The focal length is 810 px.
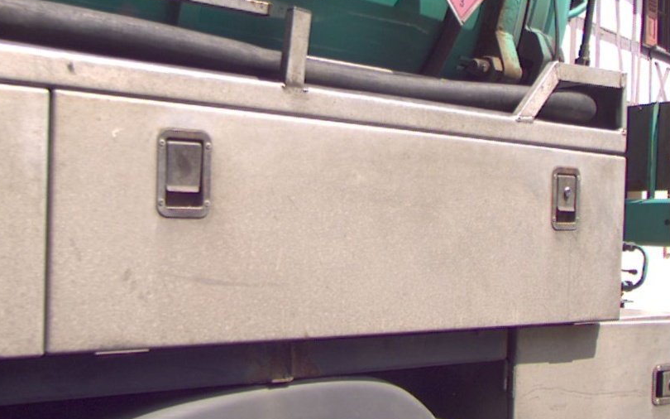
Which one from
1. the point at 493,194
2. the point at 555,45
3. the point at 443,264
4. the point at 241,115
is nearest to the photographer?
the point at 241,115

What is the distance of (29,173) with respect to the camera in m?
1.39

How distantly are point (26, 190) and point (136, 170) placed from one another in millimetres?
217

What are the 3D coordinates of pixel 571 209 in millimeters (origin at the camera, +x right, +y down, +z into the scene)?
(557, 0, 2032)

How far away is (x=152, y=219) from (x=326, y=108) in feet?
1.66

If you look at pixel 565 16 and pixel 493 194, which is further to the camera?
pixel 565 16

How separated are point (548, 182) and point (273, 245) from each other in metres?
0.69

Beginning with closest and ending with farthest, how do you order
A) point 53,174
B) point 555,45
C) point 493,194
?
point 53,174, point 493,194, point 555,45

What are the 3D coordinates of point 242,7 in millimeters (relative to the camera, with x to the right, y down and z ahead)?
(-195, -403, 1698)

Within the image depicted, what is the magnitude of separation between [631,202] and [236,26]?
111 centimetres

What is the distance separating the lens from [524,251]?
6.02 feet

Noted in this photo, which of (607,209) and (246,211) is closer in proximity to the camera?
(246,211)

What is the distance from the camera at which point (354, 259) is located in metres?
1.60

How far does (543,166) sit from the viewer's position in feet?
6.12

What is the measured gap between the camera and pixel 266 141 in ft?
4.25

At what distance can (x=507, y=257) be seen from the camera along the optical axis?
5.83ft

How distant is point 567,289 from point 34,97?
127 centimetres

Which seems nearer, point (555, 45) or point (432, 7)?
point (432, 7)

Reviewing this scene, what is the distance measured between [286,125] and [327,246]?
25 centimetres

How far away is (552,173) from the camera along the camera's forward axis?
6.24 feet

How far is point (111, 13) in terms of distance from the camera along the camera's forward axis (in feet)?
4.80

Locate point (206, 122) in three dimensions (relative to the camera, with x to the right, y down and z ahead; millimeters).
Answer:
(-203, -132, 1269)

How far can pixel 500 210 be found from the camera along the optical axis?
1711 millimetres
